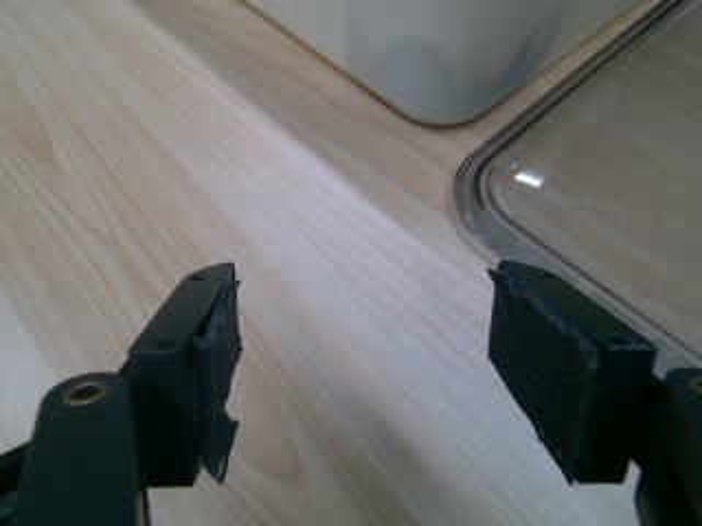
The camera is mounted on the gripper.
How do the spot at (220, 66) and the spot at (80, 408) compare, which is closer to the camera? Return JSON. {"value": "spot at (80, 408)"}
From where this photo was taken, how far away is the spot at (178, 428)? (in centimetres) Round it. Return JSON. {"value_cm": 7}
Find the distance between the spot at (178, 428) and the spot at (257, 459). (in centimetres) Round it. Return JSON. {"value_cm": 7}
